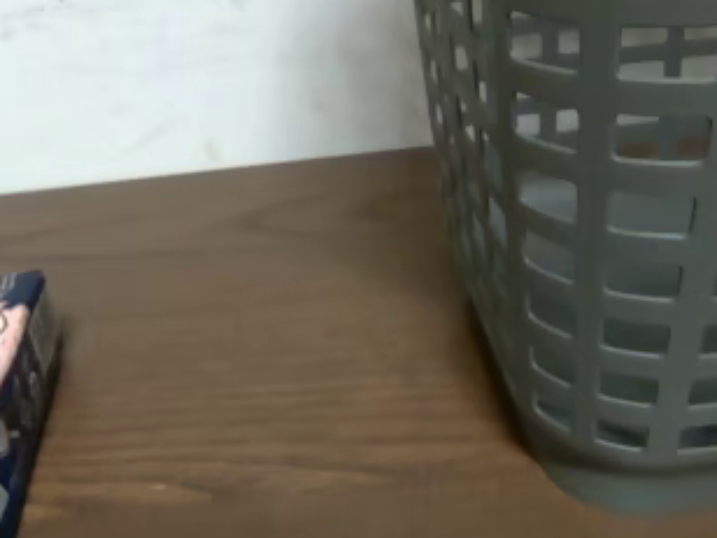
<question>what is distance of the spot at pixel <180, 322> to the camera
Round it. Reply in plain English.</question>
<answer>The spot at pixel <180, 322> lies at roughly 0.43 metres from the camera.</answer>
<question>How far is the spot at pixel <334, 145> from where the picture was taken? Round it. Reply in plain English.</question>
<answer>The z-distance from the camera to the spot at pixel <334, 145> is 0.62 metres.</answer>
<question>Tell me how far into the scene the spot at pixel <410, 150> sits, measured from the camera. Round it. Reply in plain English.</question>
<answer>In camera coordinates, the spot at pixel <410, 150> has a depth of 0.62 metres.</answer>
<question>Quick sanity check: the spot at pixel <313, 17> more than 0.79 metres out from the camera? Yes or no?</question>
<answer>no</answer>
<question>Which is nearer in depth, the spot at pixel <124, 355> or the spot at pixel <129, 238>? Reply in plain English.</question>
<answer>Looking at the spot at pixel <124, 355> and the spot at pixel <129, 238>, the camera sits closer to the spot at pixel <124, 355>.</answer>
<question>Is the spot at pixel <182, 3> nearer than 1 metre to the camera or not? Yes or no?</question>
<answer>yes</answer>
<question>Now find how far the spot at pixel <124, 355> is from the spot at pixel <313, 17>. Round it. Reply in plain English.</question>
<answer>Taking depth into account, the spot at pixel <313, 17> and the spot at pixel <124, 355> are 0.30 metres apart.</answer>
<question>How far is the spot at pixel <180, 322> away from the spot at pixel <182, 3>? Round it. Reply in plain English.</question>
<answer>The Euclidean distance from the spot at pixel <180, 322> to the spot at pixel <182, 3> measures 0.25 metres.</answer>
